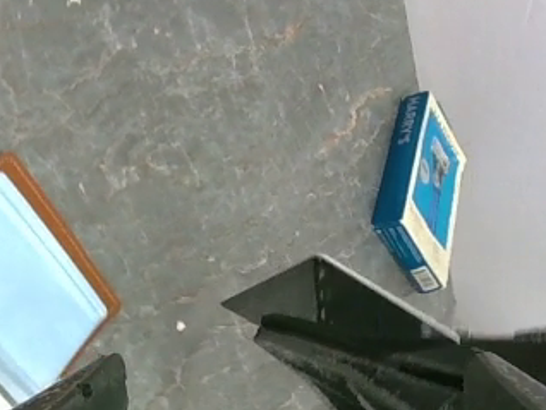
<question>In this picture, how far from the camera is the surface at x=172, y=74?
A) 46.4 centimetres
B) 212.2 centimetres
C) 99.2 centimetres</question>
<answer>A</answer>
<question>For this image, determine the depth of the surface at x=399, y=371.
A) 23.9 centimetres
B) 42.0 centimetres
C) 7.7 centimetres
D) 13.5 centimetres</question>
<answer>A</answer>
<question>Next, the distance between the surface at x=172, y=74 and the surface at x=67, y=24.
A) 8.2 centimetres
B) 5.6 centimetres
C) 12.0 centimetres</question>
<answer>A</answer>
<question>distance camera the surface at x=102, y=229
A) 8.2 centimetres
B) 17.9 centimetres
C) 38.9 centimetres</question>
<answer>C</answer>
<question>nearer the camera? the surface at x=268, y=402 or the surface at x=67, y=24
A) the surface at x=268, y=402
B) the surface at x=67, y=24</question>
<answer>B</answer>
